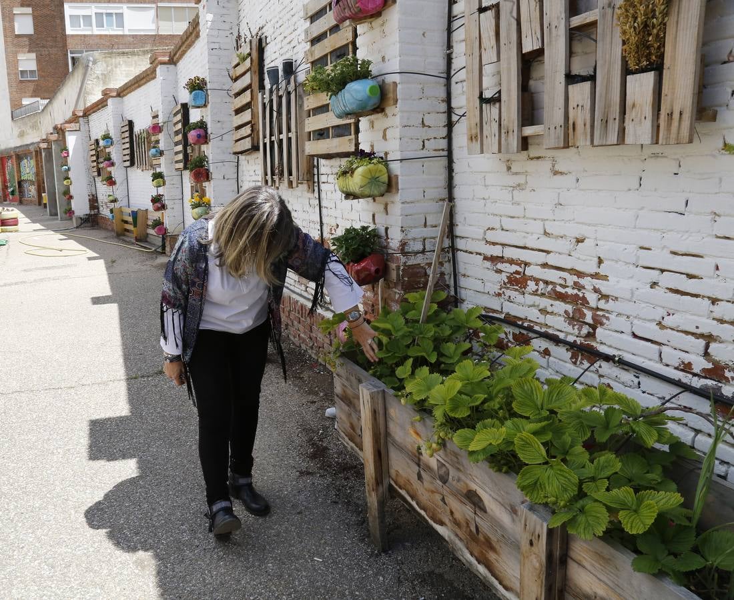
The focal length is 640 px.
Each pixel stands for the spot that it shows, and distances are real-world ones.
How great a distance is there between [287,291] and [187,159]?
199 inches

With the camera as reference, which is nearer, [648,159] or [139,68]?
[648,159]

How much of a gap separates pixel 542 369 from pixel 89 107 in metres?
19.4

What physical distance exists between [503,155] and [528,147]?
0.22 m

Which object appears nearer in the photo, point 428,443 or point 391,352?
point 428,443

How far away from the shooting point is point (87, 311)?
27.2 feet

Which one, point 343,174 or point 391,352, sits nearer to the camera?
point 391,352

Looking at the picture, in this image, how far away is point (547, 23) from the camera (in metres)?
2.90

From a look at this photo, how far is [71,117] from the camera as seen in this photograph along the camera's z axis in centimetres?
2144

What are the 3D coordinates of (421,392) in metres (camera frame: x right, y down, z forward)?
(0.21, 0.36, 2.46)

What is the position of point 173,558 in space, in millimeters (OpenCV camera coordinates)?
(-910, 1214, 2986)

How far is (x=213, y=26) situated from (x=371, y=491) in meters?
7.08

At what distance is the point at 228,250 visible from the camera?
107 inches

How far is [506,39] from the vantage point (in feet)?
10.5

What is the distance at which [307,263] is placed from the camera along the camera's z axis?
3.02m

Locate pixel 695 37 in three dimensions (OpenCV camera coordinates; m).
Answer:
(1.15, -0.92, 2.22)

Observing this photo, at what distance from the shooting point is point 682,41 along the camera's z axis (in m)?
2.26

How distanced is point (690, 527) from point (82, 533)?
9.18ft

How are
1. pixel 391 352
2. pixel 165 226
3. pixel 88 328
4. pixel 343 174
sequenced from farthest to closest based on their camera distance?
pixel 165 226 > pixel 88 328 > pixel 343 174 > pixel 391 352

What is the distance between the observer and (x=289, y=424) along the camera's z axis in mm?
4500

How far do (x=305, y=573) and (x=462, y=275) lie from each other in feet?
6.67

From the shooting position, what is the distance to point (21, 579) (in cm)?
286

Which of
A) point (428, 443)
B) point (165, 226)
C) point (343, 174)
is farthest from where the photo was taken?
point (165, 226)
